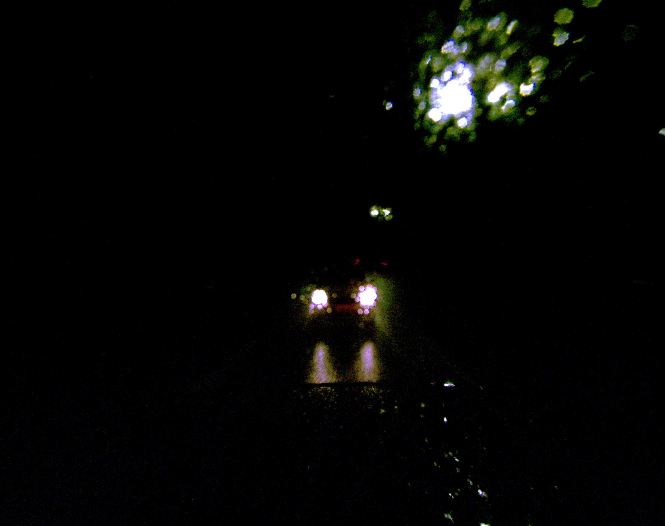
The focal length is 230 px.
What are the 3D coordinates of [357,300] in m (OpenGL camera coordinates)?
(0.56, -0.85, -5.66)

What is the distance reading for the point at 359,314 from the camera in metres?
5.41

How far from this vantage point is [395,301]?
30.9 ft

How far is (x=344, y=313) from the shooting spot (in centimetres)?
537

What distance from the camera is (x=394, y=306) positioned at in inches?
332

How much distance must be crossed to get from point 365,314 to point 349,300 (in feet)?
1.66

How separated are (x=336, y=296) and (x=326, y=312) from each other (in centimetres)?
50

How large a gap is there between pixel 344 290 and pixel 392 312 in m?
2.86

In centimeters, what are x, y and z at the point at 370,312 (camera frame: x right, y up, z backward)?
(85, -108, -542)

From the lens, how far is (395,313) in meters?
7.22

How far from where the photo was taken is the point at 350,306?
5.38 m

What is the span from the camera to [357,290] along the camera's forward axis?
599 cm

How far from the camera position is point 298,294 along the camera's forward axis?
40.7 ft

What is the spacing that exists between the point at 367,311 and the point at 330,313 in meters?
0.87

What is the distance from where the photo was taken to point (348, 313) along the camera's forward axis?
211 inches

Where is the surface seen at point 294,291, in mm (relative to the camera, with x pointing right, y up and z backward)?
(-2237, -1484, -13223)
